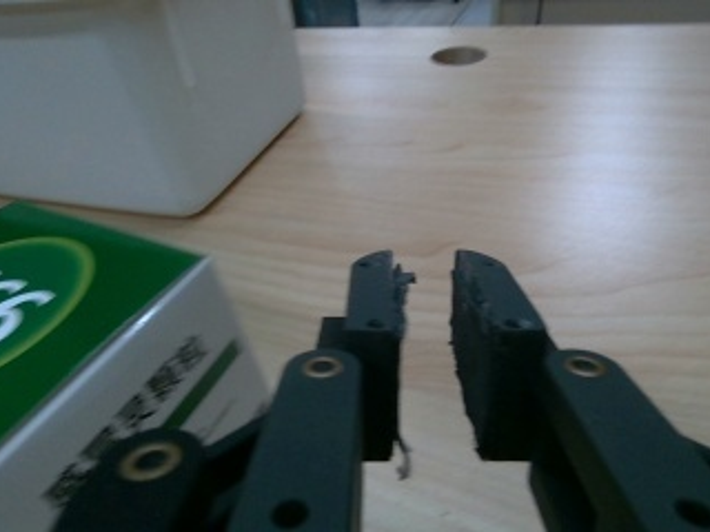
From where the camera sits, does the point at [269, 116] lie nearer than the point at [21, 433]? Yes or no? no
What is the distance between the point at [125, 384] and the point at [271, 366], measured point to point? 83mm
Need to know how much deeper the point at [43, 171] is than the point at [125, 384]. 178mm
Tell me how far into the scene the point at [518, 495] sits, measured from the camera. 139mm
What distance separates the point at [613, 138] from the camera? 283mm
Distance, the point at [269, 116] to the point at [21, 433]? 260mm
